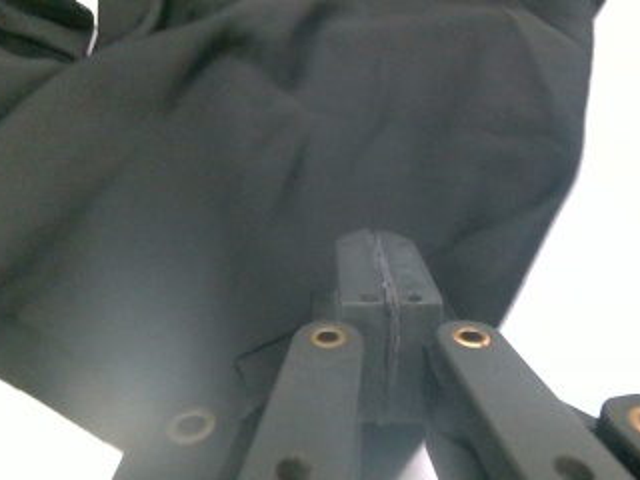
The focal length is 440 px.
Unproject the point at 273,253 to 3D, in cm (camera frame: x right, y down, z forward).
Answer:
(-1.4, 0.4, 12.9)

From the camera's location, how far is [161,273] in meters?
0.12

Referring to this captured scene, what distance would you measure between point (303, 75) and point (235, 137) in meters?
0.03

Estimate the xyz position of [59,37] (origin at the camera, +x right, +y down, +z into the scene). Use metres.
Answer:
(-0.090, -0.070, 0.152)

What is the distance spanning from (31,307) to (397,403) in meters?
0.10

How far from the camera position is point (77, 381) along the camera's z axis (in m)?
0.11

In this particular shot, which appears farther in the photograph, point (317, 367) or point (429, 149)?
point (429, 149)

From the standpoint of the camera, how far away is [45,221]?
12.4 cm

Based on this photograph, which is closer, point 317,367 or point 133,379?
point 317,367

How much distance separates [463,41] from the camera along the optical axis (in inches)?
6.13

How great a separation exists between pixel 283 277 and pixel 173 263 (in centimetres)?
3.2

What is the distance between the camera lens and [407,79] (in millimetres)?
149

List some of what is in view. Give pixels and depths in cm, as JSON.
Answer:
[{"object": "garment", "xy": [261, 151], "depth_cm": 14.0}]

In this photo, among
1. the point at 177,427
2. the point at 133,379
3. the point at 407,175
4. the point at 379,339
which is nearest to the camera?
the point at 177,427

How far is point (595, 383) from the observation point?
0.426 feet

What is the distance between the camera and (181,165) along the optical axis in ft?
0.45

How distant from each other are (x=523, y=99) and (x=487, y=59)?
0.79 inches

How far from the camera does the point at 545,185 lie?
0.443 ft
